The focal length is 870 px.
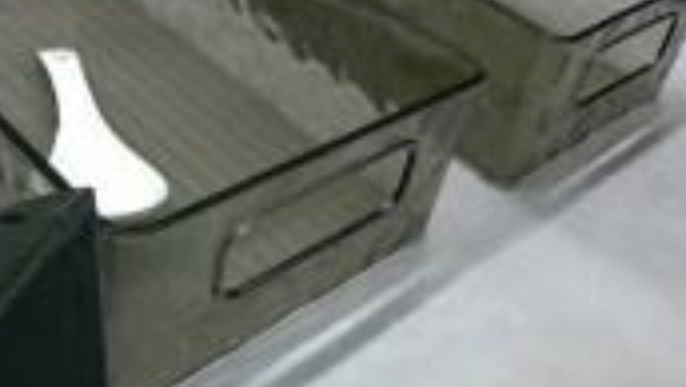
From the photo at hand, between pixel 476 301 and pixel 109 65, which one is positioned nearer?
pixel 476 301

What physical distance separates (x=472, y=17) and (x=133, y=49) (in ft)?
0.523

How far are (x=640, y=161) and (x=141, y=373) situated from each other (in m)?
0.272

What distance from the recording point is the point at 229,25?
15.37 inches

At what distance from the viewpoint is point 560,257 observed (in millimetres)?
350

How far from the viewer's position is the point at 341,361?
0.944ft

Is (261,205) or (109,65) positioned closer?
(261,205)

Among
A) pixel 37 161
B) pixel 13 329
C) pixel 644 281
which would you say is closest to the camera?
pixel 13 329

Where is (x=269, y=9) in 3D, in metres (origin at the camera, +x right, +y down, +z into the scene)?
(-0.031, -0.079, 0.368)

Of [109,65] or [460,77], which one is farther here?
[109,65]

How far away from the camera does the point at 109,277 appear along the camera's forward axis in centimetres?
21.7

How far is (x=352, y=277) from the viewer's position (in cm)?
31.9

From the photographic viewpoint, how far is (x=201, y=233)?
0.225 metres

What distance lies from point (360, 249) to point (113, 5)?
0.208 metres

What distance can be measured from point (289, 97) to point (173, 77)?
0.184 ft

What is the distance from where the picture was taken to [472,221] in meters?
0.357

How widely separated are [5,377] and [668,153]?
403 millimetres

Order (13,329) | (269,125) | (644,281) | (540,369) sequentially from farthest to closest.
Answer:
(269,125)
(644,281)
(540,369)
(13,329)

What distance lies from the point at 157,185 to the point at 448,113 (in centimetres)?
10.6

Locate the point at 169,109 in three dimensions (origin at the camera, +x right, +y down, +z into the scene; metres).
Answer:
(-0.075, -0.036, 0.373)

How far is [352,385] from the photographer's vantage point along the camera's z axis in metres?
0.281

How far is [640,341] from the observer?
0.323 metres

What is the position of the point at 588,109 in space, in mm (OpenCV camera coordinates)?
(113, -39, 395)
